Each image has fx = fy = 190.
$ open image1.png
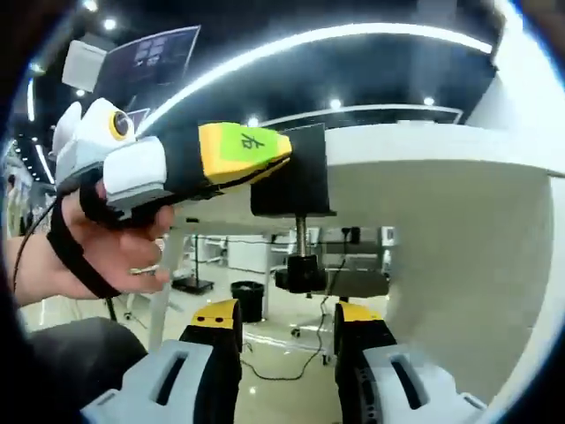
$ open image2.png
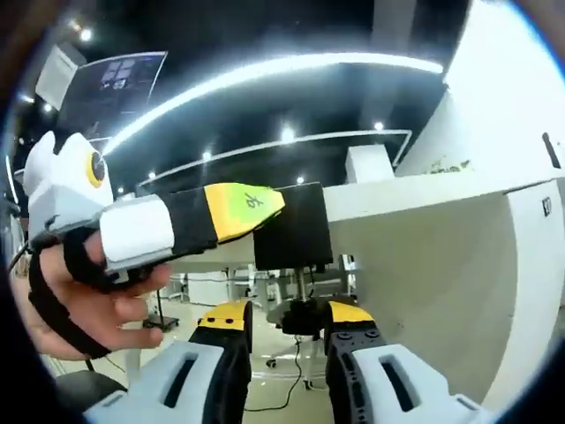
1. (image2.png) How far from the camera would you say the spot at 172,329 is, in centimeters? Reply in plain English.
About 124.9cm.
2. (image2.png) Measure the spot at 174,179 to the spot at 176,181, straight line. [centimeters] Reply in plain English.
It's about 9.2cm.
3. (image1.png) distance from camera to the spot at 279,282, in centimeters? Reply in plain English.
Looks like 12.8cm.
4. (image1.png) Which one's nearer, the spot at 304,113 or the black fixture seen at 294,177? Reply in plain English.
The black fixture seen at 294,177 is closer to the camera.
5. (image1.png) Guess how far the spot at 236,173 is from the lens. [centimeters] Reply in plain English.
Close to 8.5cm.
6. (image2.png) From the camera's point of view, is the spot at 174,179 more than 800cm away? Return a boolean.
false
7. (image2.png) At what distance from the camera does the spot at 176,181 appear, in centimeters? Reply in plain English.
Somewhere near 384.3cm.
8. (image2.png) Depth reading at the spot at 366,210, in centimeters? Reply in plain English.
That's 12.0cm.
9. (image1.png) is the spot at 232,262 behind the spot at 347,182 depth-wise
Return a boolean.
true
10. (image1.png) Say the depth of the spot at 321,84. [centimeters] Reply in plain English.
About 238.5cm.
